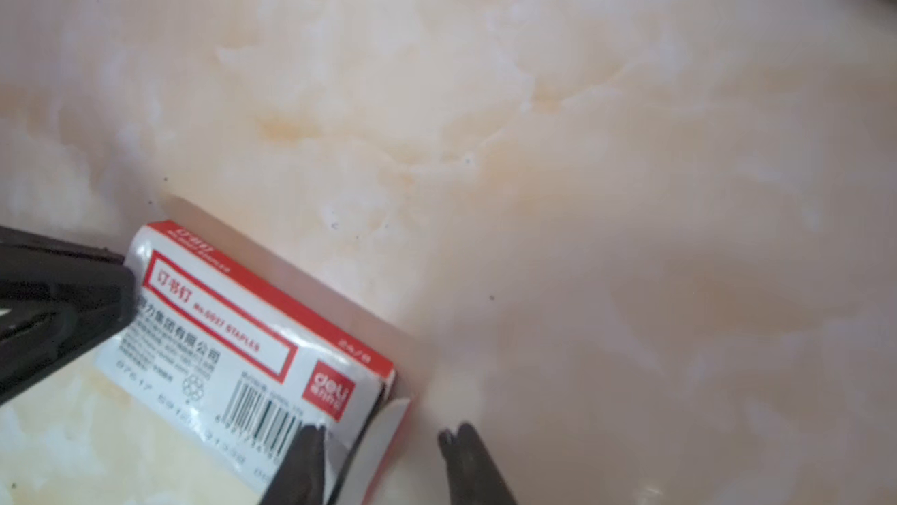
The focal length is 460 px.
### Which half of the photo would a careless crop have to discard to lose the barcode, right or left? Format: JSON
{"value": "left"}

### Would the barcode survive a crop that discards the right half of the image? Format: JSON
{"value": "yes"}

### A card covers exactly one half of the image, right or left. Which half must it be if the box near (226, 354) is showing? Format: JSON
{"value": "right"}

